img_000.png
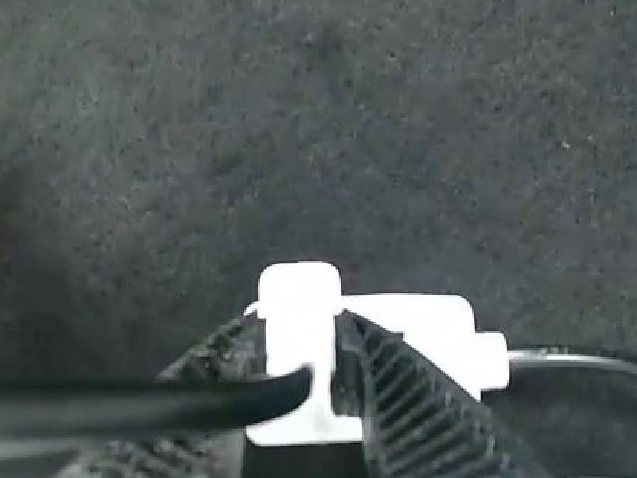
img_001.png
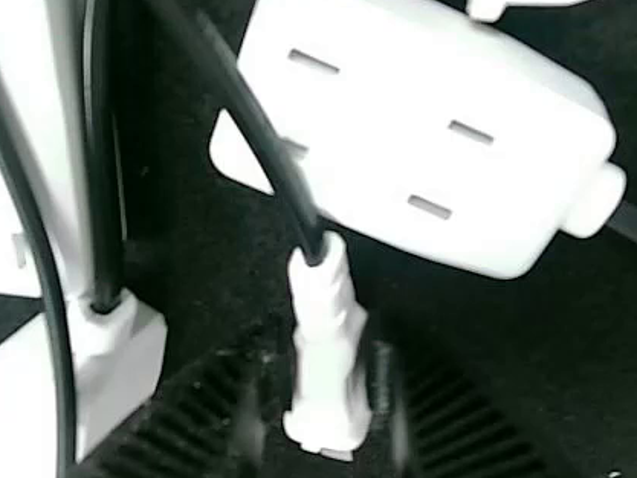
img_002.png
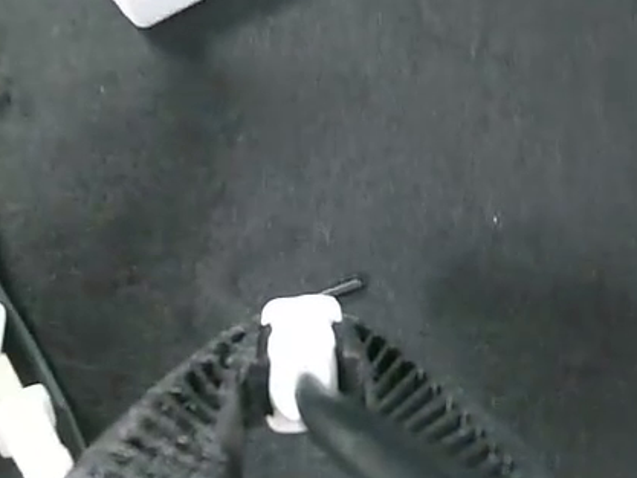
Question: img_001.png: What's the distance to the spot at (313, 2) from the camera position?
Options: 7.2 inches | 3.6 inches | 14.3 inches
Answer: 3.6 inches

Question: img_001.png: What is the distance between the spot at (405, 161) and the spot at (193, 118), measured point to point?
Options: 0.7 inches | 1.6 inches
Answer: 1.6 inches

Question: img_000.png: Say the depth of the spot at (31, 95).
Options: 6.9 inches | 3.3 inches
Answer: 6.9 inches

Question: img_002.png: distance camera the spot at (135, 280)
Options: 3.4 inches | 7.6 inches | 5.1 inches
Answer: 7.6 inches

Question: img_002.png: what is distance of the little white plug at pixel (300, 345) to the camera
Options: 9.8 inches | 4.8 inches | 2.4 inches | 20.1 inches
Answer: 4.8 inches

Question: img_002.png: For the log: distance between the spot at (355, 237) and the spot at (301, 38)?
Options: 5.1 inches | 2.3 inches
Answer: 2.3 inches

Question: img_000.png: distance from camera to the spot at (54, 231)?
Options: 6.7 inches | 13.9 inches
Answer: 6.7 inches

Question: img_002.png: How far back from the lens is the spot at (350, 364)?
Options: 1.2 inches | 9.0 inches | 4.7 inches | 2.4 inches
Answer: 4.7 inches

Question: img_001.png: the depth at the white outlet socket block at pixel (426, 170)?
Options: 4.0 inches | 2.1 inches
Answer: 4.0 inches

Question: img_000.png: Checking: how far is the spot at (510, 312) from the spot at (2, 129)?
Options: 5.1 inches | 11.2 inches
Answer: 5.1 inches

